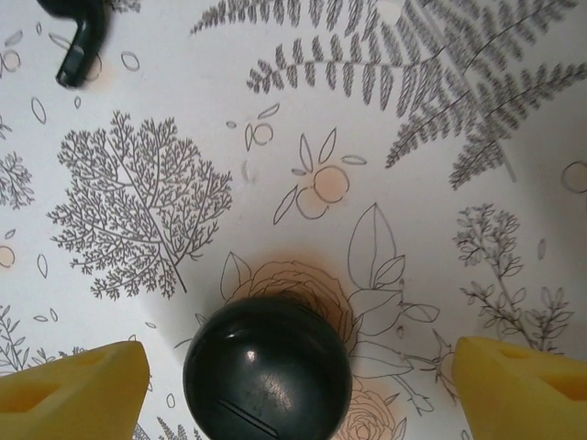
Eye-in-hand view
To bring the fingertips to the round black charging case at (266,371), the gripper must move 1 centimetre to the left, 1 centimetre down and 0 centimetres forward.
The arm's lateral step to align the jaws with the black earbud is 6 centimetres to the left.
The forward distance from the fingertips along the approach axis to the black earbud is 5 centimetres.
